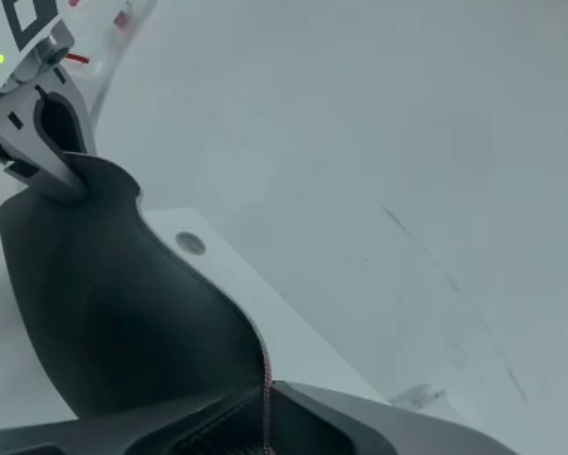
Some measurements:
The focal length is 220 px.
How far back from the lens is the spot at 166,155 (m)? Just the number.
0.673
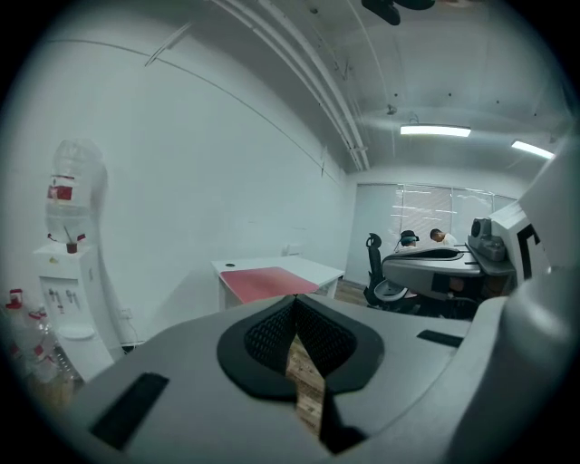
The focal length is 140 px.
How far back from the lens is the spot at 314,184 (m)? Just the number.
1.930
